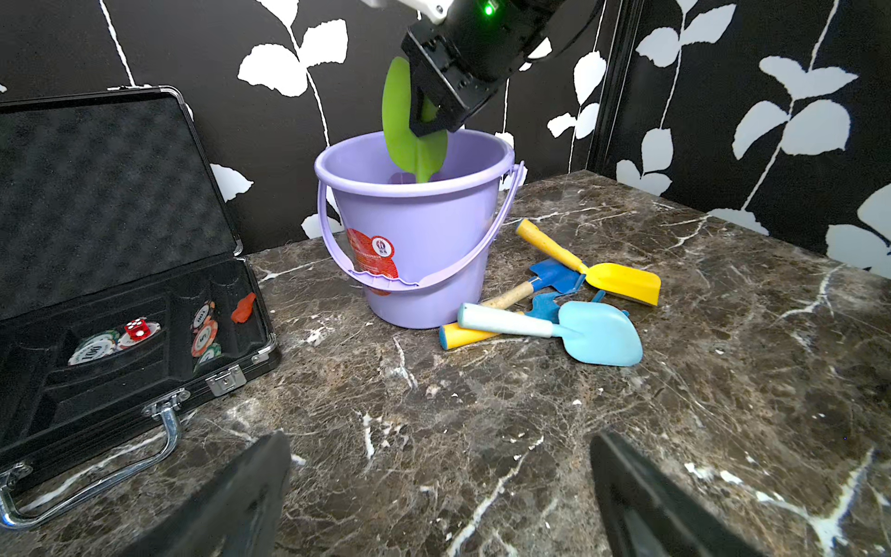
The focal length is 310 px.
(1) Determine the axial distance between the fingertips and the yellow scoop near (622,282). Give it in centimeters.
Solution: 29.6 centimetres.
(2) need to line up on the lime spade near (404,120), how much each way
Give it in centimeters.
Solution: Left by 3.2 centimetres; up by 7.2 centimetres.
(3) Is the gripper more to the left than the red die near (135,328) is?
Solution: No.
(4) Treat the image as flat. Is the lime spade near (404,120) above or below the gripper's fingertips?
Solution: Above.
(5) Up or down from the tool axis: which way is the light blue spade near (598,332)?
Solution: Down.
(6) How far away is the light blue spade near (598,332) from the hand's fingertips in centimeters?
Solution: 31.2 centimetres.
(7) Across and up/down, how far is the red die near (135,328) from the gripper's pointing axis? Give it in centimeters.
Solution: Left by 34.0 centimetres; down by 12.6 centimetres.
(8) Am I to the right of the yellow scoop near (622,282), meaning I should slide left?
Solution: No.
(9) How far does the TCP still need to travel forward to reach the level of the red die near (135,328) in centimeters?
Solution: 22.3 centimetres.
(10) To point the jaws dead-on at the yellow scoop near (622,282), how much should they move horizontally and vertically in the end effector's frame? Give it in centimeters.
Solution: Right by 24.3 centimetres; down by 11.1 centimetres.
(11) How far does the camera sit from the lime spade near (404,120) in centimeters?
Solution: 30.4 centimetres.
